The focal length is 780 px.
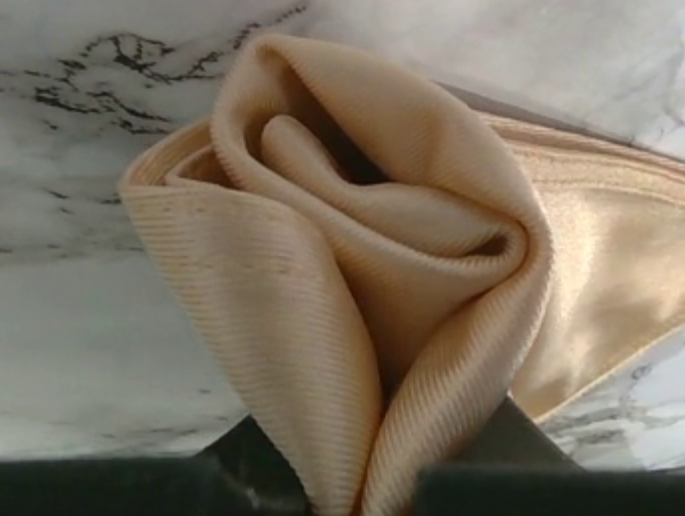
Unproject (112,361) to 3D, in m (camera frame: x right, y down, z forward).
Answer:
(-0.045, 0.020, 0.164)

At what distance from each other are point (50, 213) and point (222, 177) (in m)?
0.036

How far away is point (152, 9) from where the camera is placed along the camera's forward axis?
9.4cm

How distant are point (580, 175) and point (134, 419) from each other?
0.116m

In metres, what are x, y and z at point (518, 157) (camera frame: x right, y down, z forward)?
(0.031, -0.018, 0.136)

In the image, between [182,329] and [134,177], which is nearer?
[134,177]

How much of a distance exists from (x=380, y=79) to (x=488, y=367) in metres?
0.038

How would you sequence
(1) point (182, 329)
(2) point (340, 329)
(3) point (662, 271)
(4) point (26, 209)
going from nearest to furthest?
(2) point (340, 329) → (4) point (26, 209) → (1) point (182, 329) → (3) point (662, 271)

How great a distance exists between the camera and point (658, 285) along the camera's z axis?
199 millimetres

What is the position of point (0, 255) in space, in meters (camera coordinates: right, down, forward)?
(-0.052, -0.001, 0.126)

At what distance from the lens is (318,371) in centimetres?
8.6

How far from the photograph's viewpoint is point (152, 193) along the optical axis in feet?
0.300

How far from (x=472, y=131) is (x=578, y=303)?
0.352 ft

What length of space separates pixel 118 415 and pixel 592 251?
0.373 feet

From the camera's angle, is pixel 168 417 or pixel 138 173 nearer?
pixel 138 173

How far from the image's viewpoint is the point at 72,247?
0.129 meters

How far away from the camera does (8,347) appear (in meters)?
0.149

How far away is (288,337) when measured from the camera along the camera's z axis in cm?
8.6

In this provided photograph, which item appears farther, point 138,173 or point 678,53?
point 678,53

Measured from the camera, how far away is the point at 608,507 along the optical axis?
32 millimetres

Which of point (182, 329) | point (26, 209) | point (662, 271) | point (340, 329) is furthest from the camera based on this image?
point (662, 271)

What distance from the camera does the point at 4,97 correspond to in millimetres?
100

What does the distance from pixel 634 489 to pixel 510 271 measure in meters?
0.062
